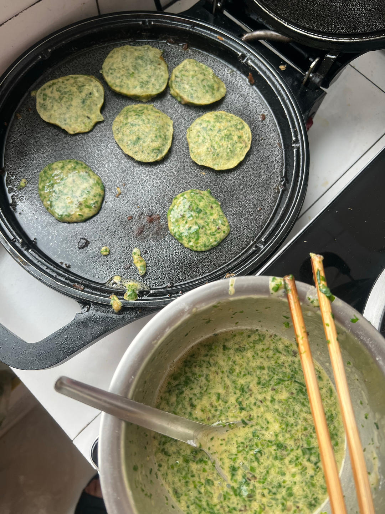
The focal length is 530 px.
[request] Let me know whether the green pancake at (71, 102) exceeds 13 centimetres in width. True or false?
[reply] false
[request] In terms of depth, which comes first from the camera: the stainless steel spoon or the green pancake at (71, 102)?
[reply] stainless steel spoon
